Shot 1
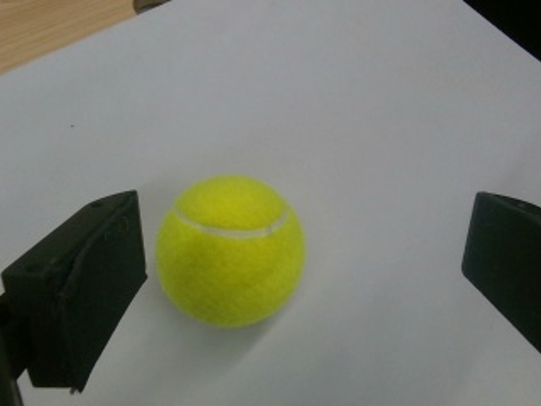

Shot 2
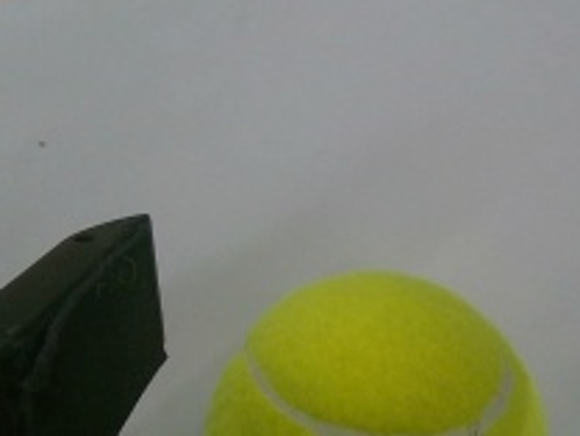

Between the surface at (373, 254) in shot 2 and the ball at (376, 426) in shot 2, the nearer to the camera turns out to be the ball at (376, 426) in shot 2.
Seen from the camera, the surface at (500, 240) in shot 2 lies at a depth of seven inches.
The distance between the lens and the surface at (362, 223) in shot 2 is seven inches.
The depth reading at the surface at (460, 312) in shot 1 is nine inches.
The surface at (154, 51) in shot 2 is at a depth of eight inches.
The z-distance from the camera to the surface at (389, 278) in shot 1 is nine inches.
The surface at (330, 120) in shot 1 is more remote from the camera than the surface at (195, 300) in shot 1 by five inches.
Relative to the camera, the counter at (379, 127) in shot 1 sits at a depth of ten inches.
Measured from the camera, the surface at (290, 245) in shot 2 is seven inches away.
